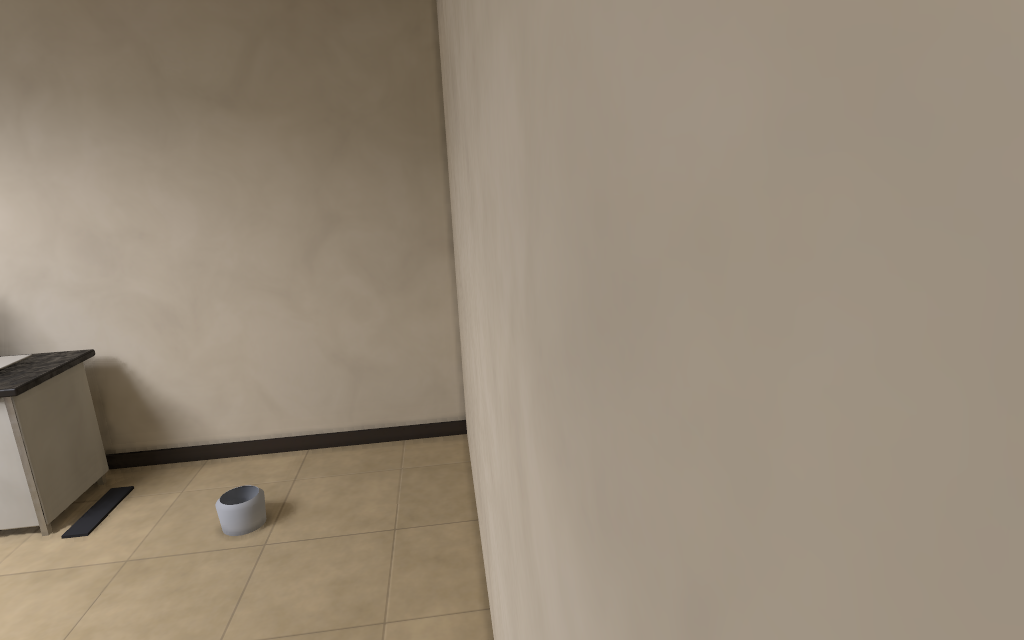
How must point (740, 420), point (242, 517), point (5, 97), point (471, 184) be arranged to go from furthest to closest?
point (5, 97) → point (242, 517) → point (471, 184) → point (740, 420)

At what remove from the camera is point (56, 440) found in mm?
2933

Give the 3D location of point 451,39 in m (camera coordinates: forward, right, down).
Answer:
(1.807, -0.191, -0.883)

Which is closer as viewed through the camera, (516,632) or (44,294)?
(516,632)

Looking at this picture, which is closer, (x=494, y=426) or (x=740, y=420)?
(x=740, y=420)

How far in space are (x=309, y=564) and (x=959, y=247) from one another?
111.43 inches

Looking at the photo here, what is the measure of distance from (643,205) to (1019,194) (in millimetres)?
164

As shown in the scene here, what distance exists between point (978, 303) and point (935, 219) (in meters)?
0.017

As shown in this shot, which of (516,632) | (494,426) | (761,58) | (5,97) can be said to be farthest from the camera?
(5,97)

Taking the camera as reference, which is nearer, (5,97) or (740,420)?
(740,420)

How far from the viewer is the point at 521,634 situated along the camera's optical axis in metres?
0.977

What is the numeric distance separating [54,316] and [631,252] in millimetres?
3996

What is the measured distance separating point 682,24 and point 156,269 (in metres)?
3.716

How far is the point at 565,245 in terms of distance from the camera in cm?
40.7

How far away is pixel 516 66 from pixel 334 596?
2.343m

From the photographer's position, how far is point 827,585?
0.142 meters

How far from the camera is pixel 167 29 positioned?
2997 millimetres

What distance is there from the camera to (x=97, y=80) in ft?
9.875

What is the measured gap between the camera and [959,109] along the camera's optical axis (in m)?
0.097

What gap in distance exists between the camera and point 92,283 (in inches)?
127.64

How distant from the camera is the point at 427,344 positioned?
3582 millimetres

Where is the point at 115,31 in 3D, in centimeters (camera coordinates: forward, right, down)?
(296.8, -205.1, -149.2)

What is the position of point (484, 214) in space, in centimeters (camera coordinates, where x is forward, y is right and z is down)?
(107.3, -5.1, -19.7)
